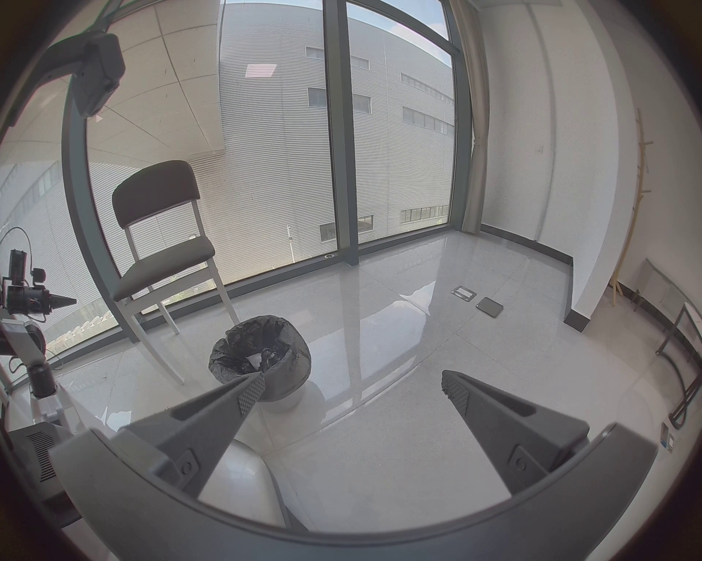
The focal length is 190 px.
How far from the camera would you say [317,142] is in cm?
99.2

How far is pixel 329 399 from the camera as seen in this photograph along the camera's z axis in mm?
559

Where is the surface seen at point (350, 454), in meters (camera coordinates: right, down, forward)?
(-0.002, 0.479, 0.410)

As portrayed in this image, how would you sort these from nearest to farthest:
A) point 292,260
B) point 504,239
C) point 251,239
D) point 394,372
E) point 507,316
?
point 394,372, point 507,316, point 251,239, point 292,260, point 504,239

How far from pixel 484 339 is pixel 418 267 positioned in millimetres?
687

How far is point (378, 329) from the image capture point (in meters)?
0.814

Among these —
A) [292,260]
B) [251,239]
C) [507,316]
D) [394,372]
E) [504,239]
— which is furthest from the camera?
[504,239]

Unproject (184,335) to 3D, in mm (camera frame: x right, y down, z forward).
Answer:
(-853, 275, 752)

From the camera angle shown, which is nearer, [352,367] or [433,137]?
[352,367]

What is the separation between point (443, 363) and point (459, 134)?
2.211 metres

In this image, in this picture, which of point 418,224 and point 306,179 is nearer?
point 306,179

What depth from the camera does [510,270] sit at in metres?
1.204

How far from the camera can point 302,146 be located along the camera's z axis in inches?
37.84

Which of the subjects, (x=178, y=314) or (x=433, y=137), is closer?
(x=178, y=314)

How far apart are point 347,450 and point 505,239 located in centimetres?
246.5

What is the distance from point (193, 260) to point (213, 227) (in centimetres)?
57.9

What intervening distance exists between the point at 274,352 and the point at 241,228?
0.853 metres

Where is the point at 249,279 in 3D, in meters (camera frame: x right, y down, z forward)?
(-0.637, -0.011, 1.107)

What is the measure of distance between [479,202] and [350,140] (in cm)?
161.8

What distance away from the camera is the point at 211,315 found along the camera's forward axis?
0.887 meters

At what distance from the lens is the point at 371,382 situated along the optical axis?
606 mm

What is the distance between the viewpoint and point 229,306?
0.620 m

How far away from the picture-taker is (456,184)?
6.030 ft
